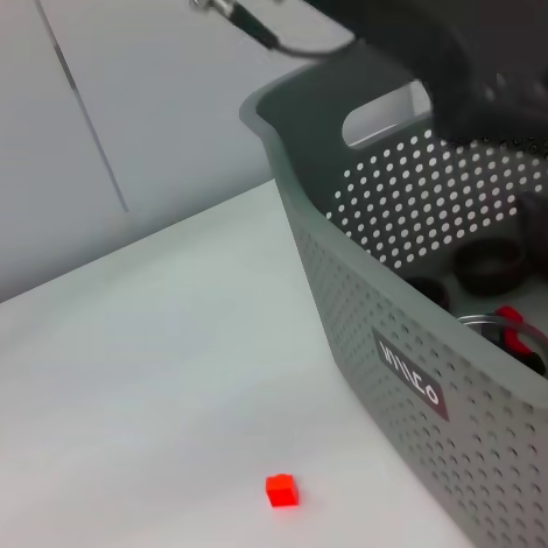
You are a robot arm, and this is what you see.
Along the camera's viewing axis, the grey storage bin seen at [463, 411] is 0.28 m out.
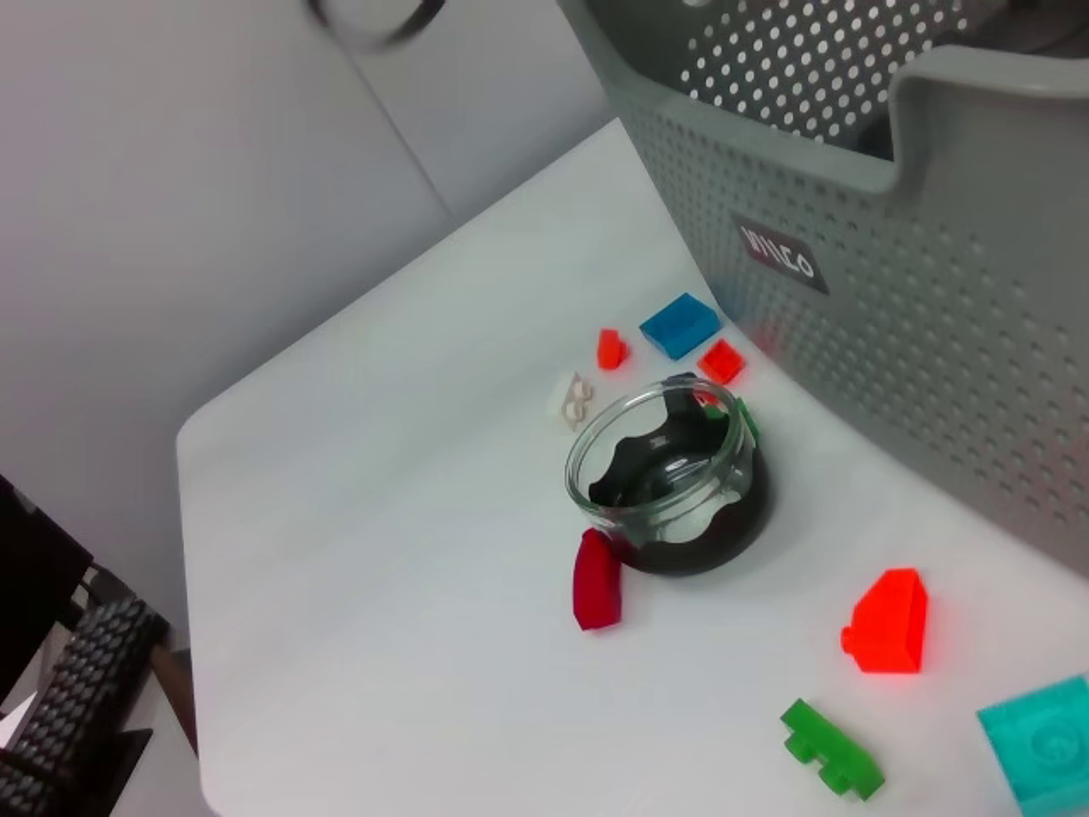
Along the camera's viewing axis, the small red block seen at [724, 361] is 0.49 m out.
